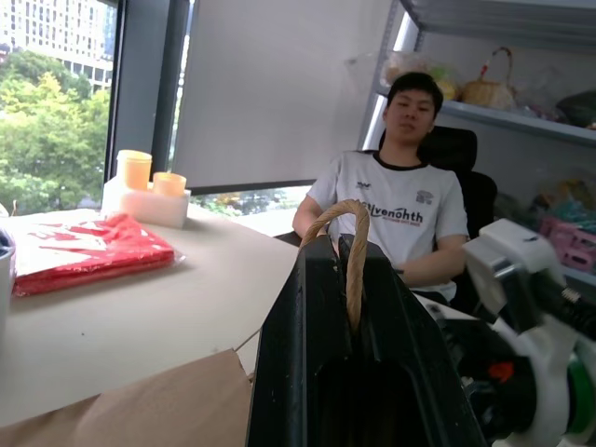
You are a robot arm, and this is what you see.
The z-distance from the camera to the twisted paper handle seen at (358, 248) is 0.072 m.
The distance between the camera and the person seen at (397, 214) comes out to 1.064 m.
The distance between the lens and point (376, 217) is 1.078 m.
In the real scene, point (441, 251) and the twisted paper handle seen at (358, 248) are separated by 1.006 m, point to point.
In camera coordinates, point (463, 216) has a depth of 1.051 m.
Weighing point (419, 170) against point (39, 302) for camera distance, the nearer is point (39, 302).
